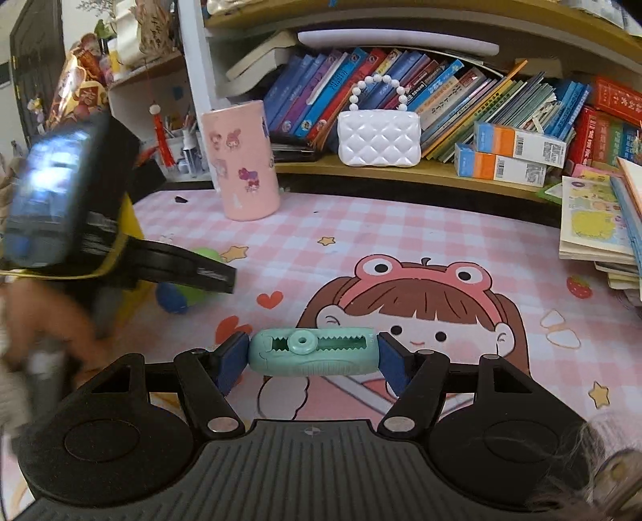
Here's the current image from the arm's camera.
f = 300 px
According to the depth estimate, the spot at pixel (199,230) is 412mm from the camera.
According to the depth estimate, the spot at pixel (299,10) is 350mm from the camera.
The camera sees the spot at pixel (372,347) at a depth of 131mm.
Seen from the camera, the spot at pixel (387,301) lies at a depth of 259mm.
